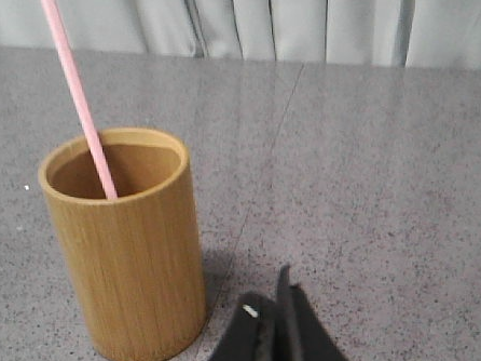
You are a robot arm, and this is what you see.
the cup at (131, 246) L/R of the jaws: Left
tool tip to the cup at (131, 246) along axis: 159 mm
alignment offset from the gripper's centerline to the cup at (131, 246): Left by 75 mm / down by 60 mm
